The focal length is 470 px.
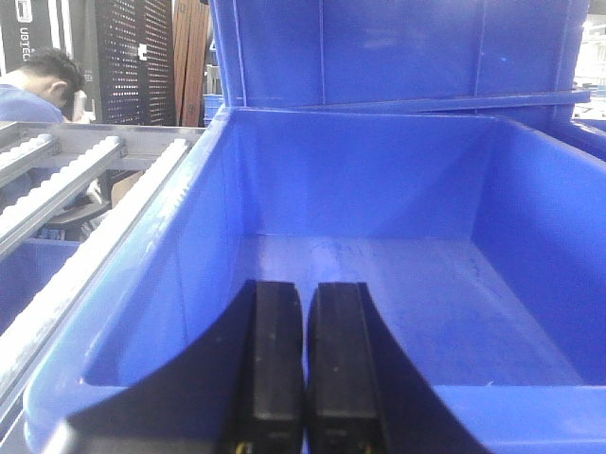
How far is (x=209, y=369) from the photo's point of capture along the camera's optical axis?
0.078 meters

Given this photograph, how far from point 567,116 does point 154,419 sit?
0.653 metres

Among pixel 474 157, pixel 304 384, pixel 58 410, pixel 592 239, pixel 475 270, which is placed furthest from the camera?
pixel 474 157

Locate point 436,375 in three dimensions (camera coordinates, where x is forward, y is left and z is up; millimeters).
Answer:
(396, -122, -144)

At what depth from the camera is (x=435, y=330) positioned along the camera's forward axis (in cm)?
44.8

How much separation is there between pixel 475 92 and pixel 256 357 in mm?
573

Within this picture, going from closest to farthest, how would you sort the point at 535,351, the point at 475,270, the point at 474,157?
the point at 535,351 → the point at 475,270 → the point at 474,157

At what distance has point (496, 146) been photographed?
1.844ft

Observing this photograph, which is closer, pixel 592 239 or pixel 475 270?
pixel 592 239

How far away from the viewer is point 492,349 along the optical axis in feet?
1.392

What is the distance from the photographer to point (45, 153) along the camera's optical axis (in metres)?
1.001

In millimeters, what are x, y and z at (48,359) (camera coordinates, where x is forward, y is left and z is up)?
(157, 81, -52)

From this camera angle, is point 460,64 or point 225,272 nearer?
point 225,272

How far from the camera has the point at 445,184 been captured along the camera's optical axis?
0.595 metres

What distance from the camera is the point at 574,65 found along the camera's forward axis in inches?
22.86

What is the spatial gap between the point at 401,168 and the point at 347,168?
0.068m

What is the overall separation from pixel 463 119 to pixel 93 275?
1.563 feet

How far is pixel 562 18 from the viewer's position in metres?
0.560

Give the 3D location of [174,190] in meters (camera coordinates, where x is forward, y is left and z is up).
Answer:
(0.304, 0.075, 0.009)

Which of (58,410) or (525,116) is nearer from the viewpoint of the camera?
(58,410)

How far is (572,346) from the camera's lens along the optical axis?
406mm

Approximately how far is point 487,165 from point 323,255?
0.232m

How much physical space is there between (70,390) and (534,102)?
597 millimetres
